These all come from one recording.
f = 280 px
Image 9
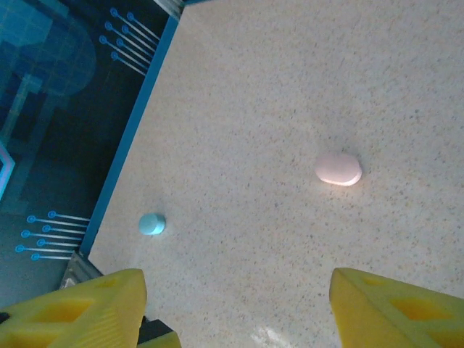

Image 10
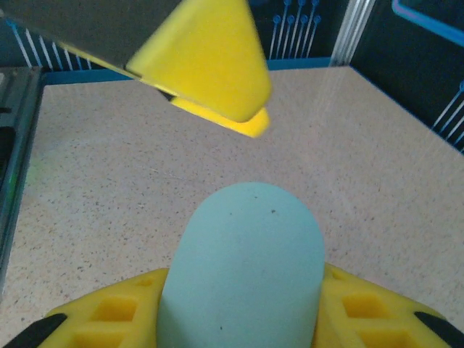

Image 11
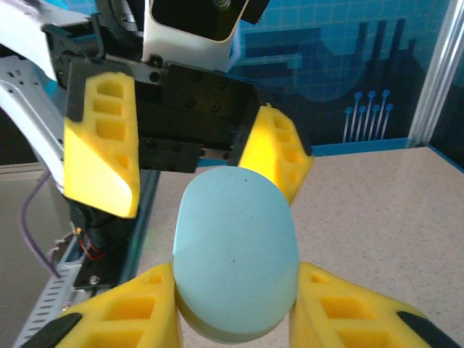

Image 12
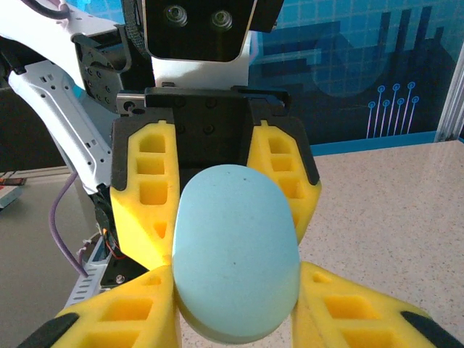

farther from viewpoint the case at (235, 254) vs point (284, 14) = Point (284, 14)
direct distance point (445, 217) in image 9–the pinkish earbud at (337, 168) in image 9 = 12.5cm
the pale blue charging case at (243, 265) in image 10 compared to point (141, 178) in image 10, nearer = The pale blue charging case at (243, 265) in image 10
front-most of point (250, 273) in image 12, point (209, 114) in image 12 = Point (250, 273) in image 12
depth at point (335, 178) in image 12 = 63.5cm
